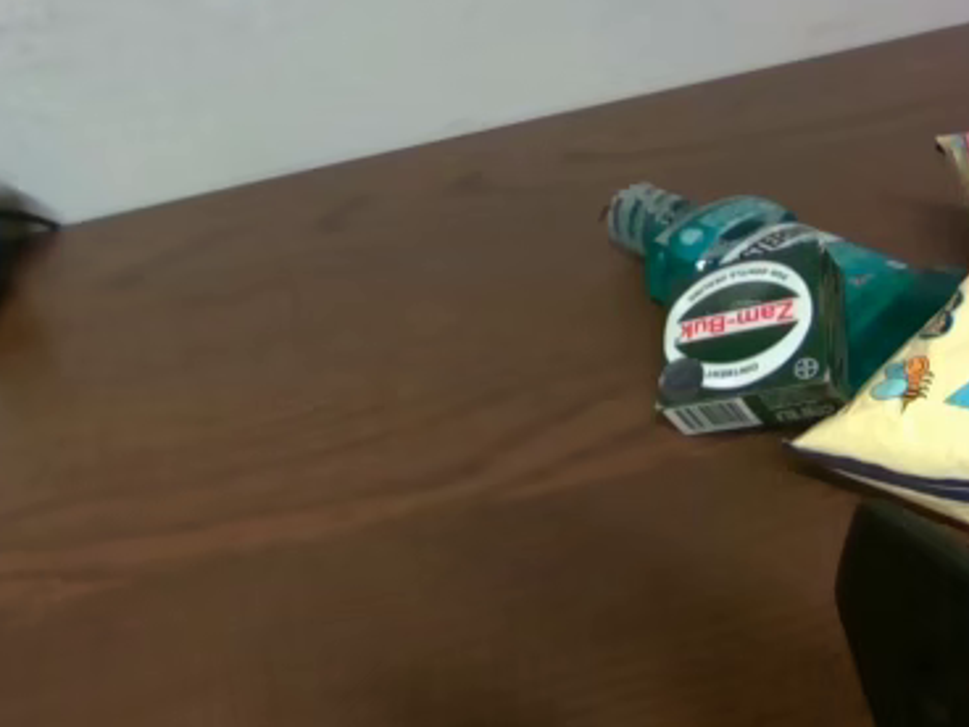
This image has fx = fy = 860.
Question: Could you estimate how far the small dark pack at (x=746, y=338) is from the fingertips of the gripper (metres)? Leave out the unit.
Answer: 0.253

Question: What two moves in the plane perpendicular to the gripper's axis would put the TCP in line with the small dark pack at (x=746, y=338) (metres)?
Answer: right: 0.129; down: 0.077

